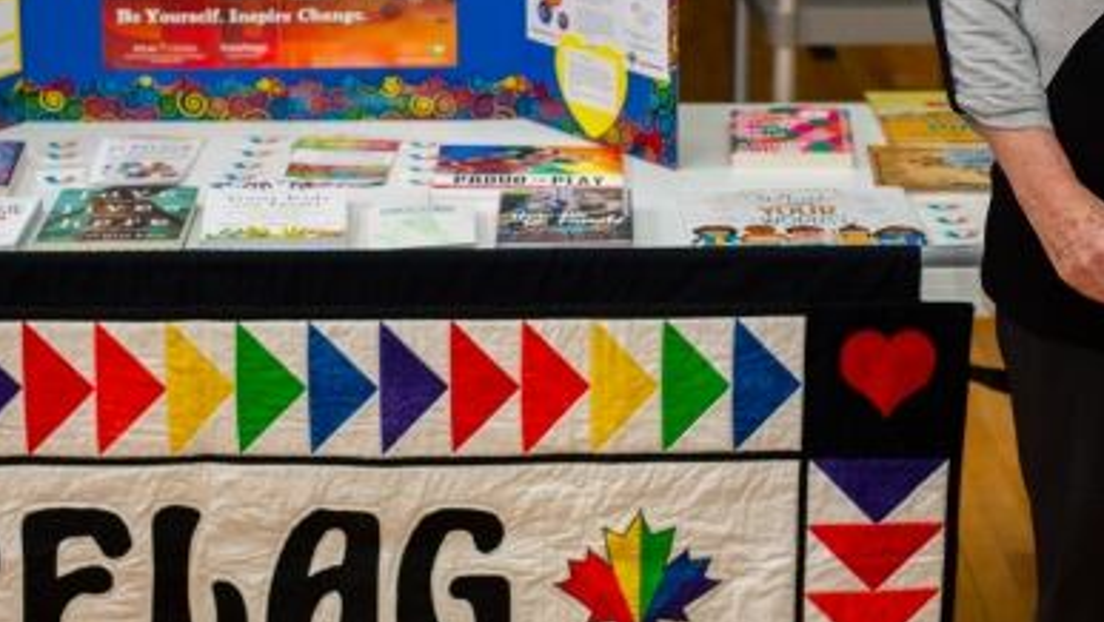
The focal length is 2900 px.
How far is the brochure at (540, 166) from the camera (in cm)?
300.2
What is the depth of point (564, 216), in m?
2.830
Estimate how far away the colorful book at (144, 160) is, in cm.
303.5
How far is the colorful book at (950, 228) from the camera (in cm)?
287.1
